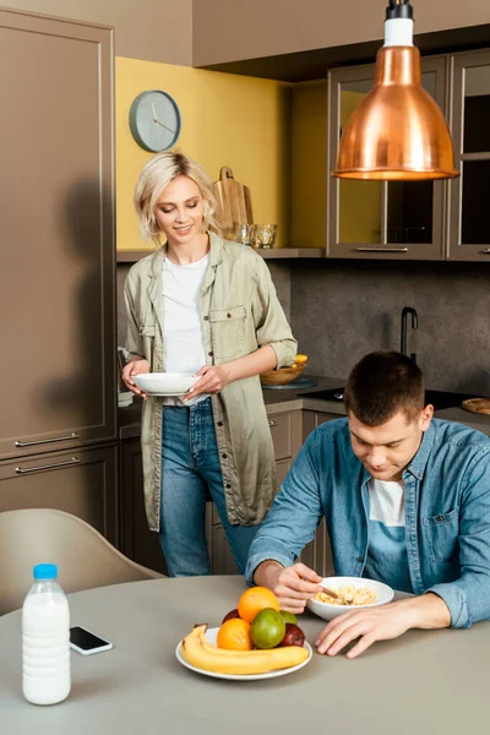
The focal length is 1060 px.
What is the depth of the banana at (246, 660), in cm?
163.7
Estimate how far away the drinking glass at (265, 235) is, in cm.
449.6
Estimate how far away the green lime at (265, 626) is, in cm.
166.0
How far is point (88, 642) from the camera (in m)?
1.818
